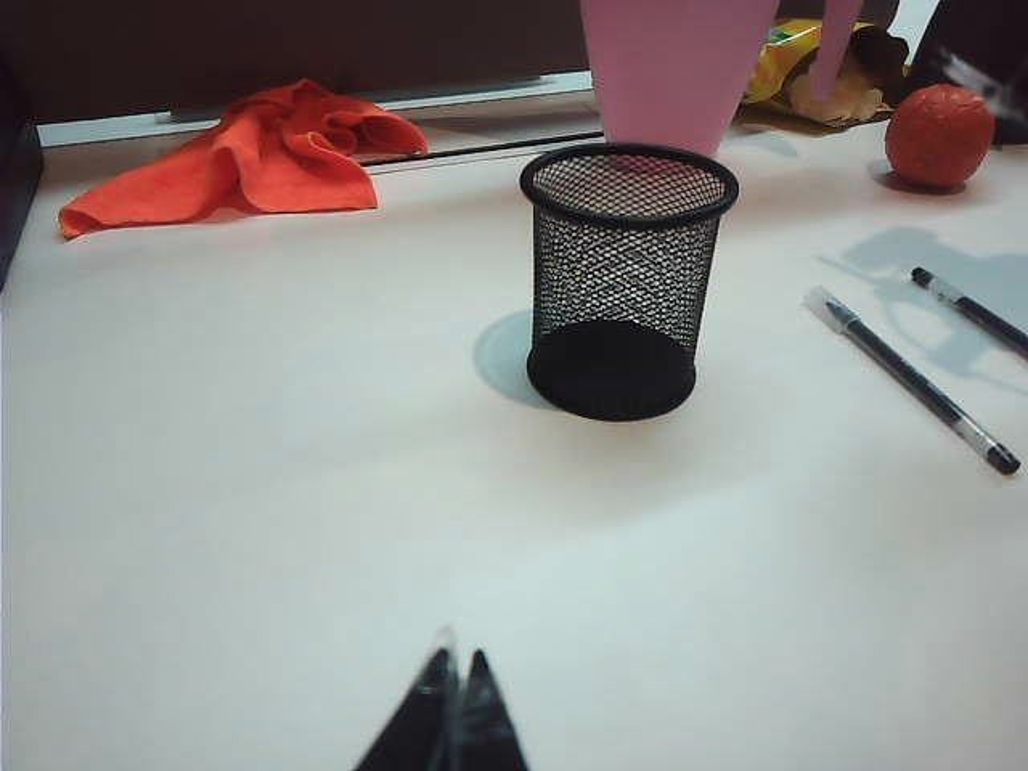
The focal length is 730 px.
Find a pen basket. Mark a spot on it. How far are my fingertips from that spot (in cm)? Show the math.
Where the fingertips would meet: at (456, 679), depth: about 9.5 cm
Pen basket: at (607, 333), depth: about 31.1 cm
Forward = object depth - fingertip depth = 31.1 - 9.5 = 21.6 cm
Right of the fingertips: about 4.4 cm
Down from the fingertips: about -6.1 cm
Straight-line distance = sqrt(forward^2 + right^2 + down^2) = sqrt(21.6^2 + 4.4^2 + (-6.1)^2) = 22.9 cm
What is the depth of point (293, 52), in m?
0.63
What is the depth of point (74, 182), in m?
0.55
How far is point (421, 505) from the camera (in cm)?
28.7
